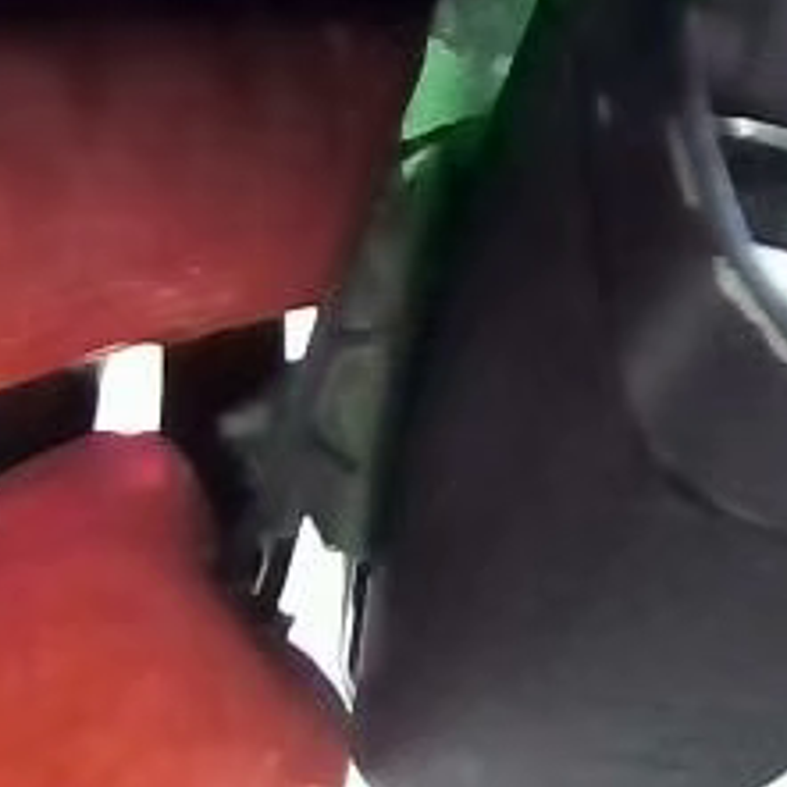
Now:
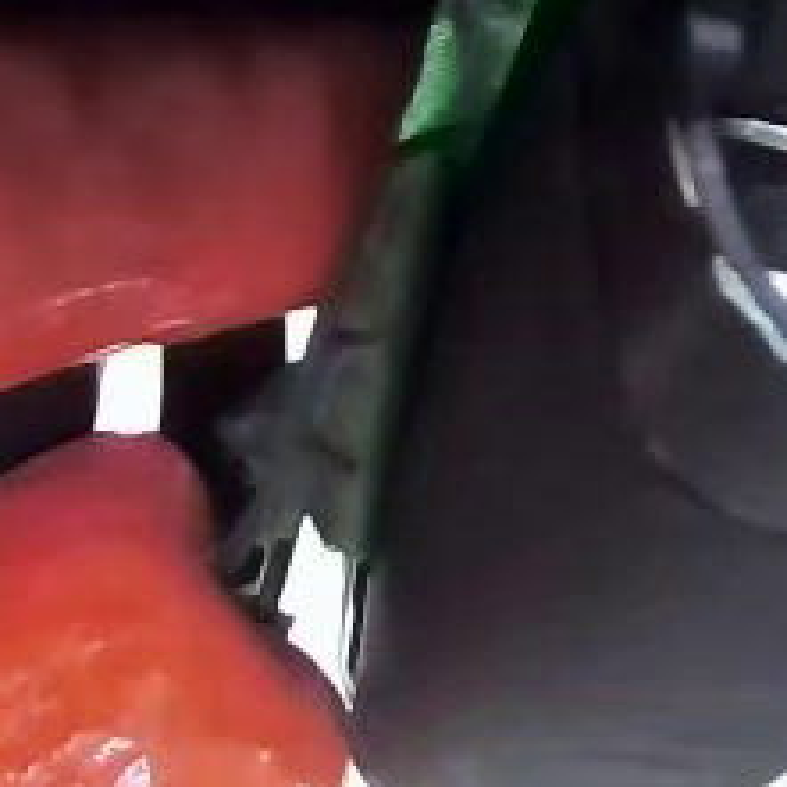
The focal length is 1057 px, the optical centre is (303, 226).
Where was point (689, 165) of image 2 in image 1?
moved
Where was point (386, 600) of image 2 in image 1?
on the gripper
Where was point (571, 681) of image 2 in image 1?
on the gripper
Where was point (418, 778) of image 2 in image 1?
on the gripper
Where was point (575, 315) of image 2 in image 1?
on the gripper
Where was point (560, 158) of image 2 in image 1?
on the gripper
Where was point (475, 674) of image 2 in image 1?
on the gripper
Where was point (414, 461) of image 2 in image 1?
on the gripper
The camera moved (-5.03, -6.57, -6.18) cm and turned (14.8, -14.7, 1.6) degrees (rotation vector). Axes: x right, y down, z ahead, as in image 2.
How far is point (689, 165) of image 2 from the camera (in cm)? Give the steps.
Match in image 1: it moved, so can't triangulate
Estimated depth ≈ 5.5 cm
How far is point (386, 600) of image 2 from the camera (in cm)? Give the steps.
Match in image 1: it moves with the camera, so can't triangulate
Estimated depth ≈ 8.5 cm
